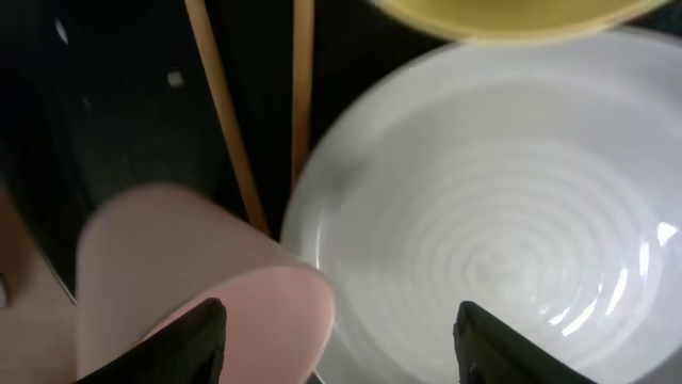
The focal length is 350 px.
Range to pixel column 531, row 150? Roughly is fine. It's about 13 centimeters away.
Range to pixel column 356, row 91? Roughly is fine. It's about 14 centimeters away.
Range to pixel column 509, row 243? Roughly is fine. It's about 15 centimeters away.
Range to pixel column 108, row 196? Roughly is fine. It's about 18 centimeters away.
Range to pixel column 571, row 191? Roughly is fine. It's about 13 centimeters away.
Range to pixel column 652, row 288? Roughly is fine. It's about 14 centimeters away.
